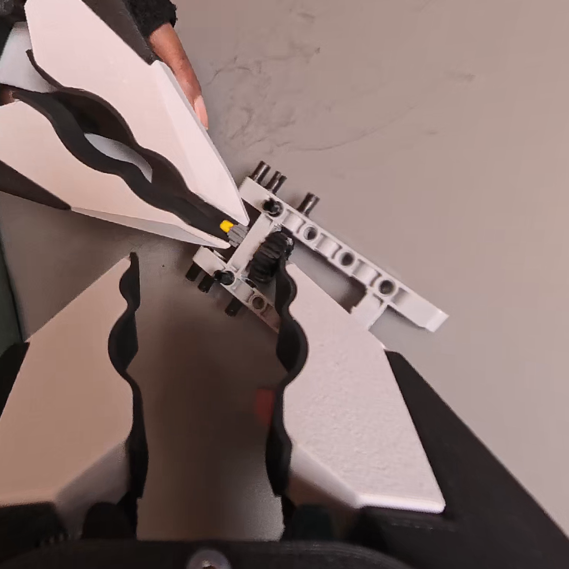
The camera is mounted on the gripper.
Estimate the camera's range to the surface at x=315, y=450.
Approximately 7.0 centimetres

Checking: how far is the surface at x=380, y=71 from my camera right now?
Approximately 15.5 centimetres

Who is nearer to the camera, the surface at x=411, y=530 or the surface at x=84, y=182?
The surface at x=411, y=530

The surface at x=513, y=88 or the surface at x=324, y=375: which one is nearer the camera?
The surface at x=324, y=375

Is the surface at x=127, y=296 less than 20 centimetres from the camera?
Yes

